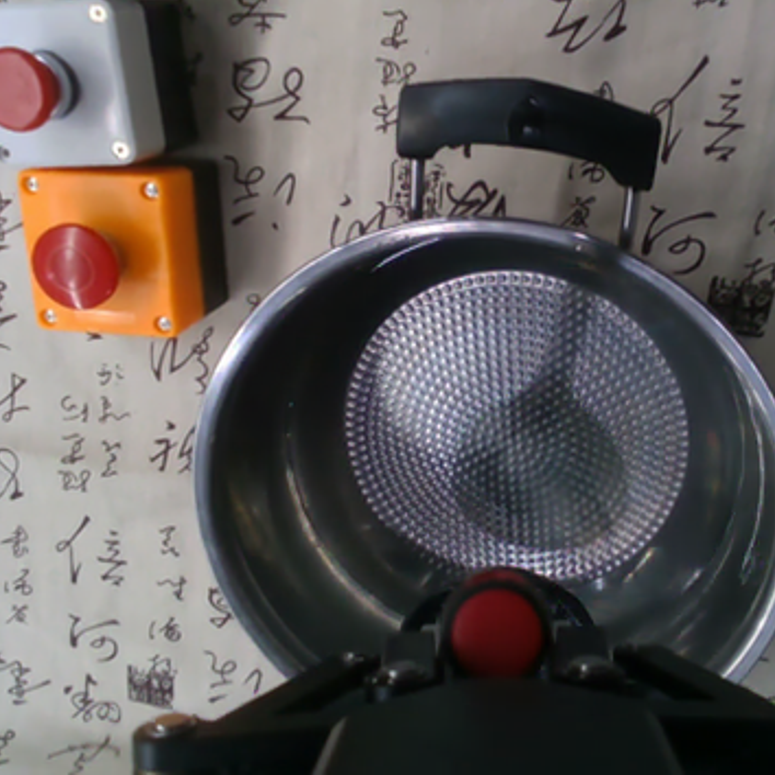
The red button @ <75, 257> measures 4.0 centimeters across.
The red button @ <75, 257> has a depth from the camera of 45.0 centimeters.
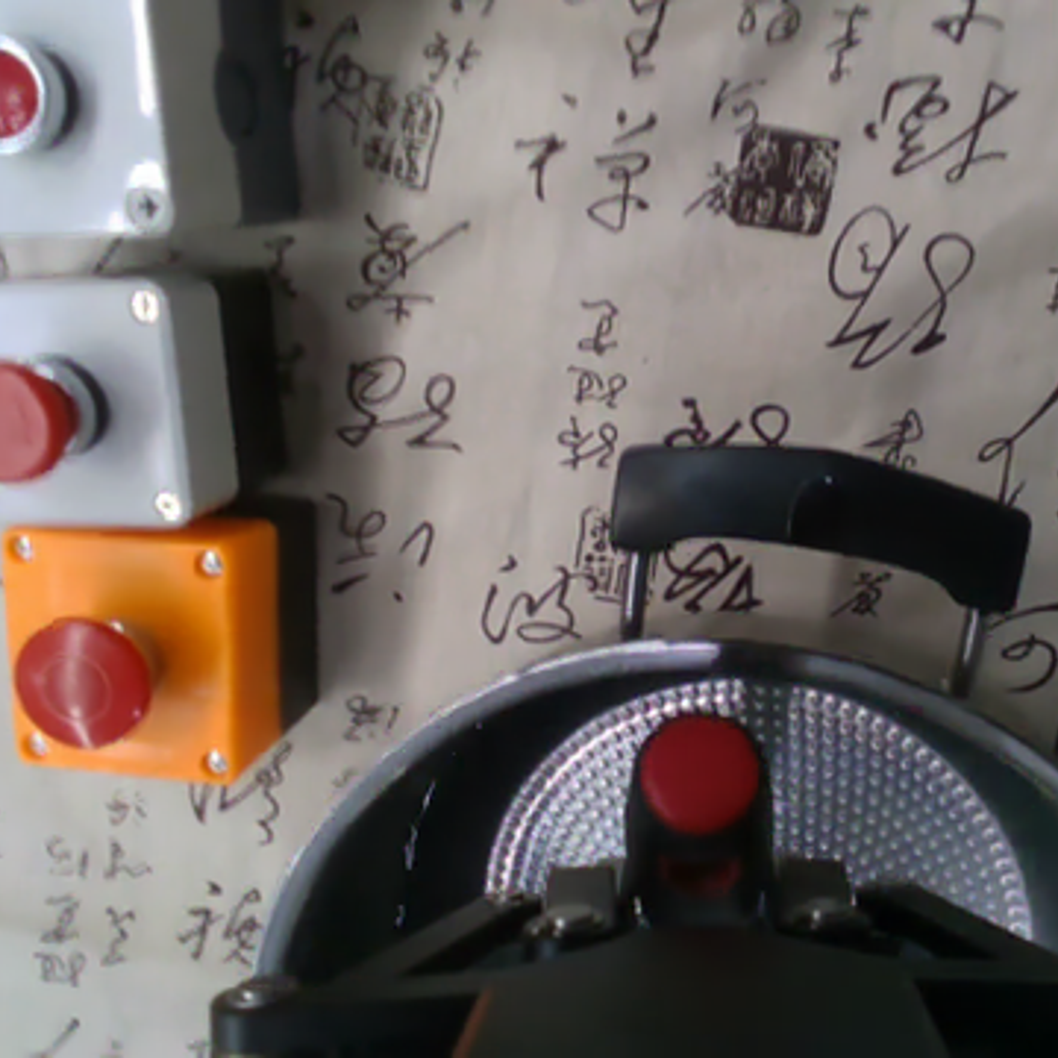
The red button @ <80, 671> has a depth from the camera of 38.2 centimeters.
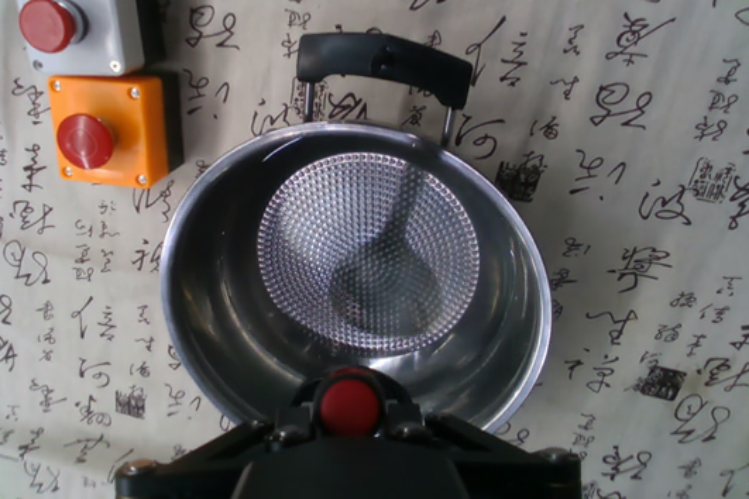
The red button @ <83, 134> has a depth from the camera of 44.4 centimeters.
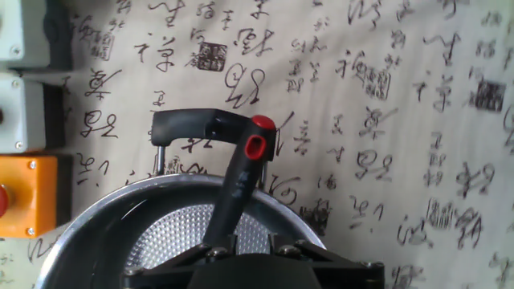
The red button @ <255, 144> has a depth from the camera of 26.3 centimeters.
